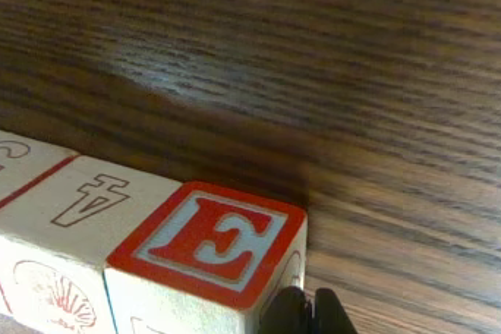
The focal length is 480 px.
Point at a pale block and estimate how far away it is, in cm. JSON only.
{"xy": [53, 235], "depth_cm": 9.5}
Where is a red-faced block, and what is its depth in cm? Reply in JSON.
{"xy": [199, 268], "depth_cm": 8.7}
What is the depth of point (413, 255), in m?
0.099
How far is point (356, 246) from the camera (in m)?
0.103
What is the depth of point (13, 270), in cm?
9.8
